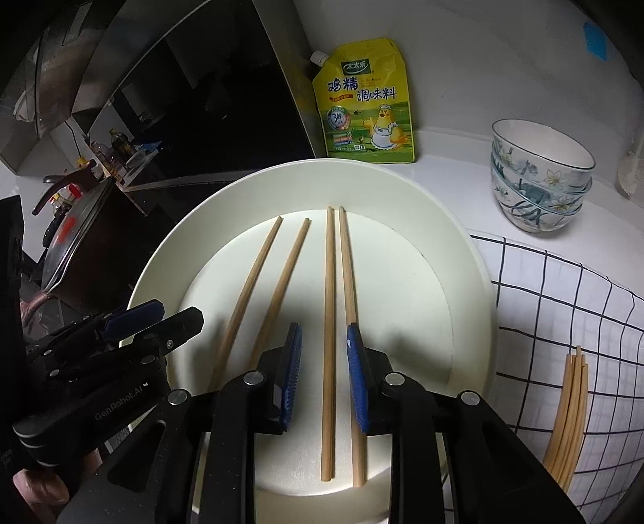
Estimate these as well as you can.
Of the surface at (288, 351) and the surface at (425, 123), the more remote from the camera is the surface at (425, 123).
The surface at (215, 389) lies at roughly 17.7 centimeters from the camera.
Of the surface at (526, 182) and the surface at (182, 87), the more remote from the camera is the surface at (182, 87).
